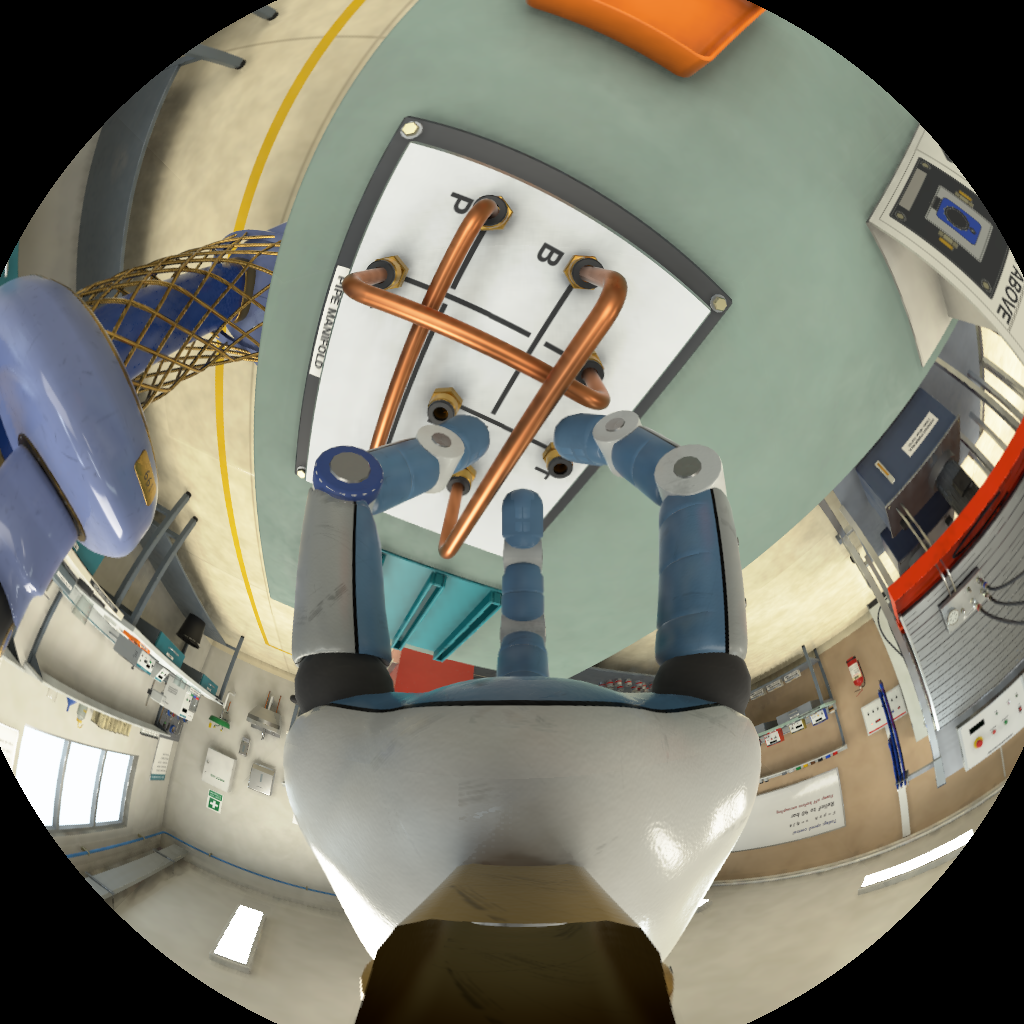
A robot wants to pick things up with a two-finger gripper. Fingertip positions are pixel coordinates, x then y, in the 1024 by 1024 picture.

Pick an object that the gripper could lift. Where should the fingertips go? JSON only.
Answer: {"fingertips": [[484, 397], [547, 425]]}

